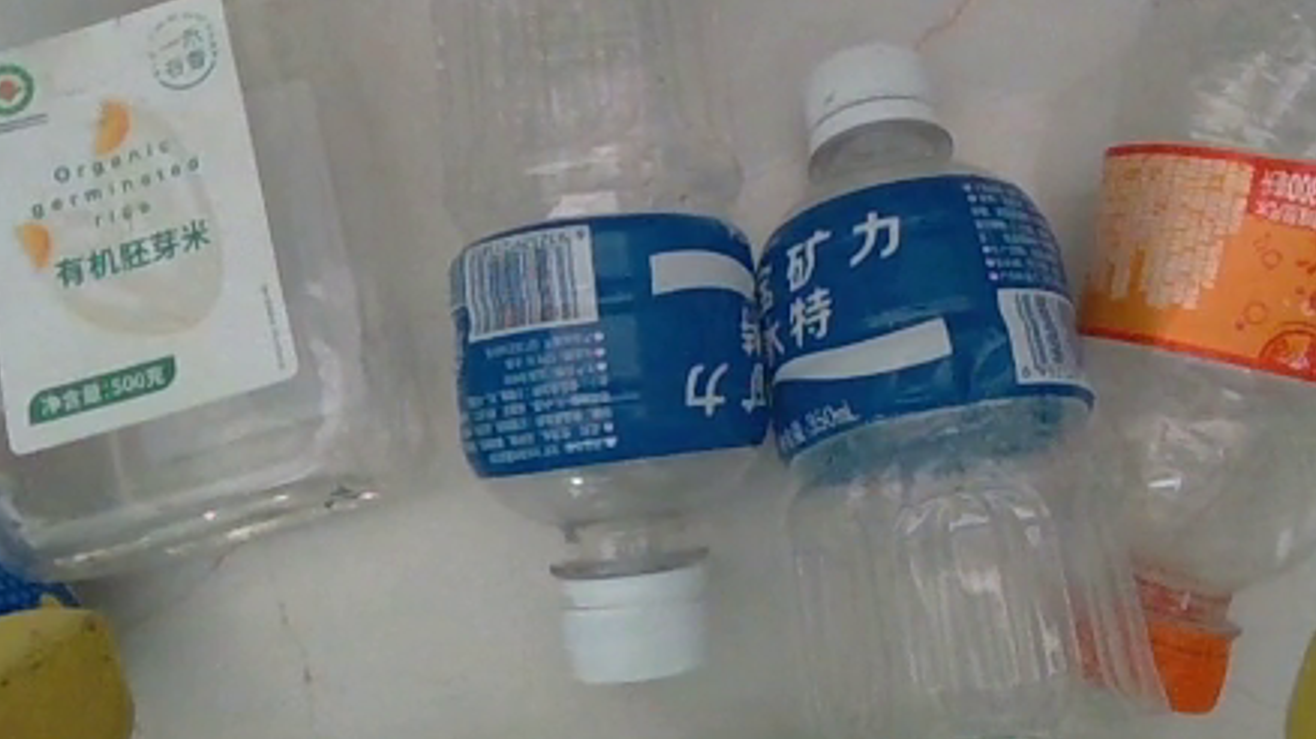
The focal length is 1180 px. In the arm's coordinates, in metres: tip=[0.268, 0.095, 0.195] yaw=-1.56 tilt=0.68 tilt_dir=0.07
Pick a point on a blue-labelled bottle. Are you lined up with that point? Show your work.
Blue-labelled bottle: at (908, 328)
Going straight down, the gripper lands at: (739, 566)
Offset right in the image ≈ 0.032 m
Offset up in the image ≈ 0.046 m
Image right, in the arm's axes = (cos(yaw), sin(yaw)) = (cos(-1.56), sin(-1.56)) = (0.011, -1.000)
Image up, in the arm's axes = (-sin(yaw), cos(yaw)) = (1.000, 0.011)
Move = offset right × image right + offset up × image up = 0.032 × (0.011, -1.000) + 0.046 × (1.000, 0.011) = (0.046, -0.031) m
New position = tip + move = (0.268, 0.095) + (0.046, -0.031) = (0.314, 0.064) m
Distance to move = √(0.046² + (-0.031)²) = 0.055 m
Lined up (within 0.02 m)? 0.055 ≥ 0.02, so no
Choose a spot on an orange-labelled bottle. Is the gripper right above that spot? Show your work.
Orange-labelled bottle: at (1239, 271)
Going straight down, the gripper lands at: (739, 566)
Offset right in the image ≈ 0.097 m
Offset up in the image ≈ 0.058 m
Image right, in the arm's axes = (cos(yaw), sin(yaw)) = (cos(-1.56), sin(-1.56)) = (0.011, -1.000)
Image up, in the arm's axes = (-sin(yaw), cos(yaw)) = (1.000, 0.011)
Move = offset right × image right + offset up × image up = 0.097 × (0.011, -1.000) + 0.058 × (1.000, 0.011) = (0.059, -0.096) m
New position = tip + move = (0.268, 0.095) + (0.059, -0.096) = (0.327, -0.001) m
Distance to move = √(0.059² + (-0.096)²) = 0.113 m
Lined up (within 0.02 m)? 0.113 ≥ 0.02, so no
